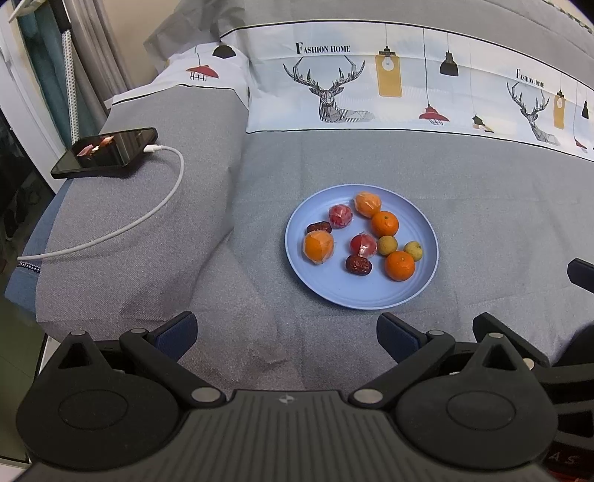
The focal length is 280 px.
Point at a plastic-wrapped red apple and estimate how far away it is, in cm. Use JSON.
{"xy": [341, 215], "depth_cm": 35.3}
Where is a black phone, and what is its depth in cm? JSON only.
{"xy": [112, 153], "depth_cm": 25.3}
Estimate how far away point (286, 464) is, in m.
0.040
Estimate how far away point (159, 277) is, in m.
0.218
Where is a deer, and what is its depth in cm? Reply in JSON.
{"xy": [330, 112], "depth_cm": 55.6}
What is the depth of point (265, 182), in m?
0.440
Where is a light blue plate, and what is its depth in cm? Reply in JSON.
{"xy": [372, 291], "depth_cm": 31.1}
